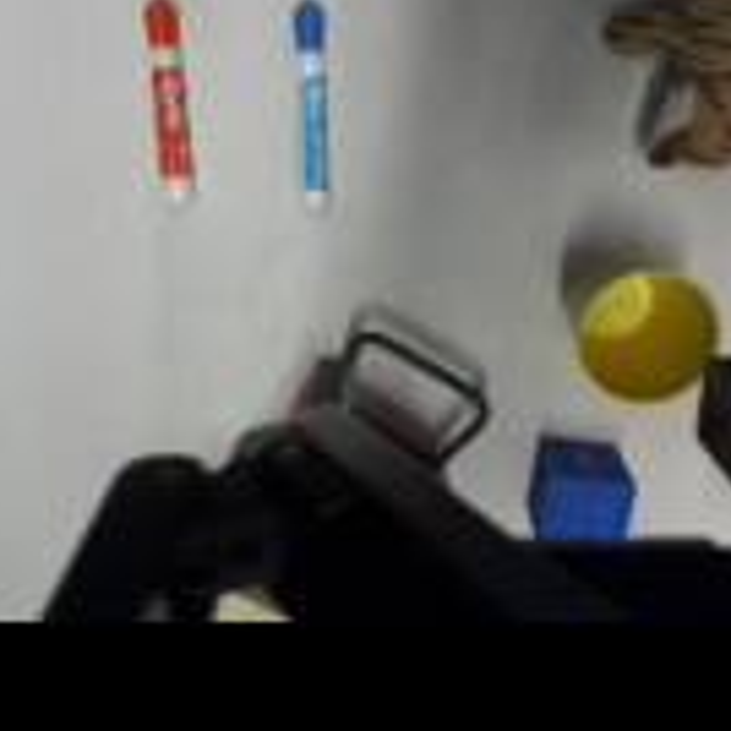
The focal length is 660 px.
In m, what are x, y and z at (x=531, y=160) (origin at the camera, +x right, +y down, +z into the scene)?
(0.108, -0.132, 0.410)

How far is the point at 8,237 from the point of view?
1.512 feet

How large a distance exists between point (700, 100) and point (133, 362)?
1.333 ft

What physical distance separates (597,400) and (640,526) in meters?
0.109

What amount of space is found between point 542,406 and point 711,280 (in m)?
0.142

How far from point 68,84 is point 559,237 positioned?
33.7cm

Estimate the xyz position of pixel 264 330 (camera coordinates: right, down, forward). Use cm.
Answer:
(-7.1, -2.6, 47.0)

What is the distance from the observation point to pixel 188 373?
0.487 metres

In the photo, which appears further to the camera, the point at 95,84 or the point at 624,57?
the point at 95,84

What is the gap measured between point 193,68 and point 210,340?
0.608 feet

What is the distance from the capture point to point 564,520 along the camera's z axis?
17.25 inches

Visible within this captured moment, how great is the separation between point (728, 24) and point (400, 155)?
7.77 inches

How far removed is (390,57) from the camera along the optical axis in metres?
0.394

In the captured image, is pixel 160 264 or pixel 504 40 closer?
pixel 504 40

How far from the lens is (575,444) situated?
0.473 m

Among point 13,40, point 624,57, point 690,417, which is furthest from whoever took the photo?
point 690,417

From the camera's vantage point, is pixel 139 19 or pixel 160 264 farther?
pixel 160 264

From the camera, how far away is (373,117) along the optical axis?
409 mm

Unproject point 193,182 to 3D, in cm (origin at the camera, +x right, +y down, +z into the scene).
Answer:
(-11.4, -12.1, 43.1)

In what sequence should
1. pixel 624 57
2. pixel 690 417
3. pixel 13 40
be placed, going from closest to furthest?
1. pixel 624 57
2. pixel 13 40
3. pixel 690 417

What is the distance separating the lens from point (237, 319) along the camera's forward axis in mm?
468

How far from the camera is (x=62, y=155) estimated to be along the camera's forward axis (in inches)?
17.17

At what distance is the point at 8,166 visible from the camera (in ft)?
1.450
